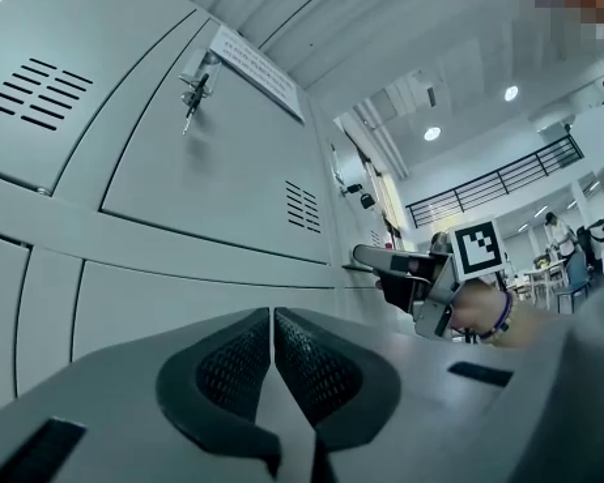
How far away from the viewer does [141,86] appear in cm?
10.4

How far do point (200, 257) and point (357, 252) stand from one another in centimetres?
21.7

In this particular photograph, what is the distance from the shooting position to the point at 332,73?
1.174m

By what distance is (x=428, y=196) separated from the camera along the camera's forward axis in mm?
5460

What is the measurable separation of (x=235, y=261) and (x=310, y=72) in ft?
5.565

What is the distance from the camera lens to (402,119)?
166.94 inches

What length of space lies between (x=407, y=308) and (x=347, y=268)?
0.113m

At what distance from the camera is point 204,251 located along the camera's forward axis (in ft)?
0.437

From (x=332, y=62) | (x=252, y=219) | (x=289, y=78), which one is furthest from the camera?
(x=332, y=62)

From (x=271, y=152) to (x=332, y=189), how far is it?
0.155 m

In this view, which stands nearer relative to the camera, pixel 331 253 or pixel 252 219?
pixel 252 219

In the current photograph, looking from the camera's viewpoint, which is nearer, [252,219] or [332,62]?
[252,219]

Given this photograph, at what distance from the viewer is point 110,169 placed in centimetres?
8.5

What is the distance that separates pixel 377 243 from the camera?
49.0 cm

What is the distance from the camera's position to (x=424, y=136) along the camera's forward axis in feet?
15.513

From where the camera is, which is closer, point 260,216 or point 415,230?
point 260,216

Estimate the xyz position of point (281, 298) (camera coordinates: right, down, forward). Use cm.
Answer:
(-1.8, 5.4, 18.5)

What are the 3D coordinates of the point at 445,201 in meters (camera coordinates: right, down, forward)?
(4.257, -1.042, 5.256)

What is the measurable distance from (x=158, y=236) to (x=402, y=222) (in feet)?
19.465

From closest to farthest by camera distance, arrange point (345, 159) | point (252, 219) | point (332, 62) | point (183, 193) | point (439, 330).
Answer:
point (183, 193), point (252, 219), point (439, 330), point (345, 159), point (332, 62)

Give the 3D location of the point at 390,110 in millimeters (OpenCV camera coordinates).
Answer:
(2229, -3044, 4003)

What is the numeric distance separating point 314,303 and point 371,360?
161 mm

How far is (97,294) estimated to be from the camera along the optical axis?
0.072 m
